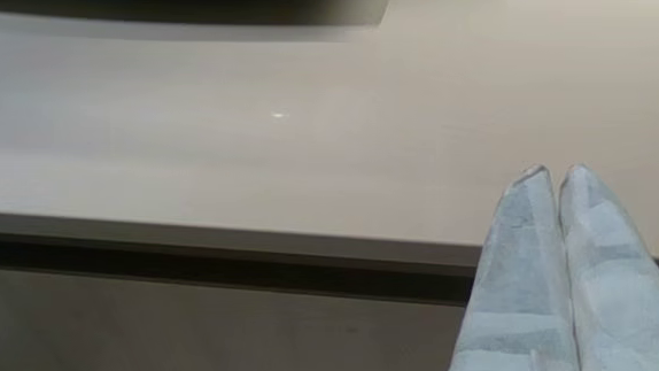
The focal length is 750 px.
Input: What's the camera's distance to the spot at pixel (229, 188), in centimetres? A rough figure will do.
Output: 33 centimetres
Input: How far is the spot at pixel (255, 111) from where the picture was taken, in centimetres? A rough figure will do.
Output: 36 centimetres
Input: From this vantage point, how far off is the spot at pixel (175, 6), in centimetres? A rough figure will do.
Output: 43 centimetres
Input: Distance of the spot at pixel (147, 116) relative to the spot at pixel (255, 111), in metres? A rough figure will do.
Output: 0.05 metres
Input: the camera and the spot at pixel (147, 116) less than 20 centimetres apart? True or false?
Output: false
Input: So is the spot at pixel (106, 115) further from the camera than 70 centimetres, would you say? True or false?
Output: false
